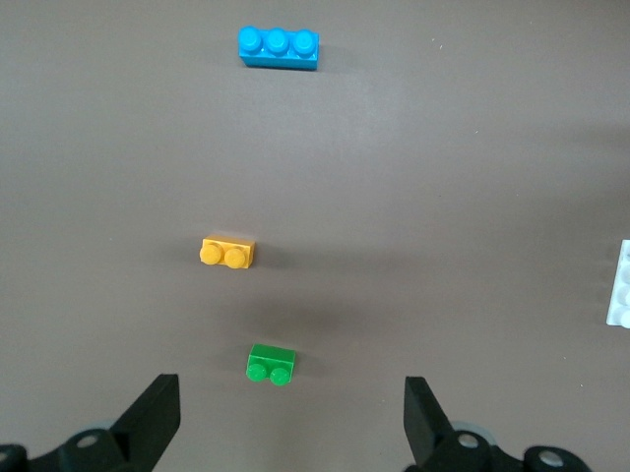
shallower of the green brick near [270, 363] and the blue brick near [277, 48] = blue brick
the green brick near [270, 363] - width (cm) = 4.2
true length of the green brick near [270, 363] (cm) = 6.2
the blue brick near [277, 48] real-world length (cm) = 9.2
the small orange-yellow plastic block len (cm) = 6.4
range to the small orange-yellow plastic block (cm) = 48.2
